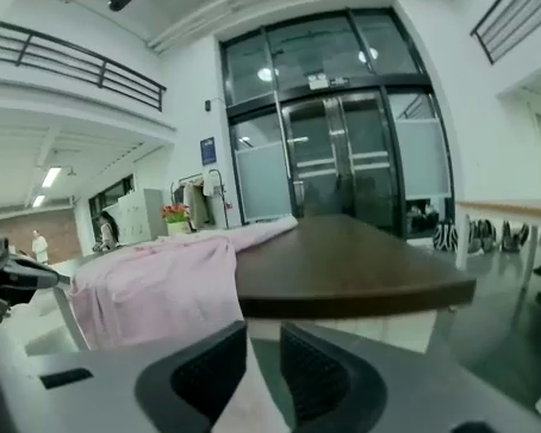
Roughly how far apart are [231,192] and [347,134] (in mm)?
2034

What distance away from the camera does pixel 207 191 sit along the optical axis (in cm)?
264.0

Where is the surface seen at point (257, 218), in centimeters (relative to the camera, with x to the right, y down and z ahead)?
(-21.6, 3.9, 311.7)

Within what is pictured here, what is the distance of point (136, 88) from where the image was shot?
7.952ft

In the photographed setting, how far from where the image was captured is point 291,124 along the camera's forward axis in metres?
2.77

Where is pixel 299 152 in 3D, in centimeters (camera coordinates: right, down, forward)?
(46.2, -101.7, 278.1)

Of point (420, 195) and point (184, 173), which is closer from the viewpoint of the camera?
point (420, 195)

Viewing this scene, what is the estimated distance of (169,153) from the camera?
3122 mm

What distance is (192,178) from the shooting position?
2.76 m

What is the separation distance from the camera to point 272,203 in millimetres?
3015

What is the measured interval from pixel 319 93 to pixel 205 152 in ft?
6.80

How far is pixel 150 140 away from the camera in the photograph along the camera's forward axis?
2.69 m

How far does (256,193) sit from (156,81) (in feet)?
10.49

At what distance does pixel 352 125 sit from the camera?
8.240ft

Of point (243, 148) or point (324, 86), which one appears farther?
point (243, 148)

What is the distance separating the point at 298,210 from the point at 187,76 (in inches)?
131.41

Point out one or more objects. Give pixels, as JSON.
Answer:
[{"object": "garment", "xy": [157, 282]}]
